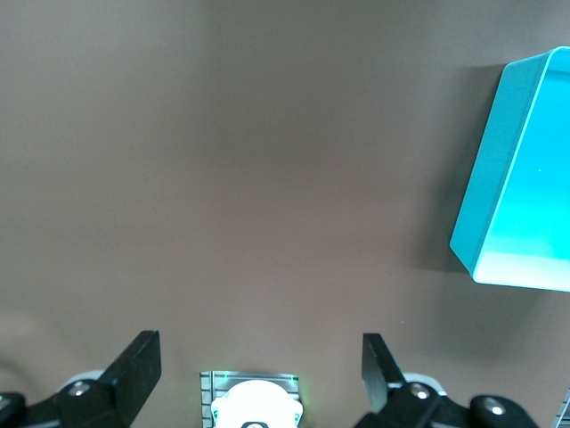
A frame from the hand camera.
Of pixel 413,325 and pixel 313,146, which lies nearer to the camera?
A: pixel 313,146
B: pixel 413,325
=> A
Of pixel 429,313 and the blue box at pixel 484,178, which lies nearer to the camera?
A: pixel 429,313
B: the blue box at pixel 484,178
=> B
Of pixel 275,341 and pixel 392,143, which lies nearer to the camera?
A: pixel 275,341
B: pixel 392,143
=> B
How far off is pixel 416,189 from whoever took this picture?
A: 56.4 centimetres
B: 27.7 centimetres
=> A
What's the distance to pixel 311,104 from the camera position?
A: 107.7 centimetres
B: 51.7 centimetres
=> B
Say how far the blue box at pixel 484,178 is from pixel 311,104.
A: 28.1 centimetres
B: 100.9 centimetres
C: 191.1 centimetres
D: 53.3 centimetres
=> A
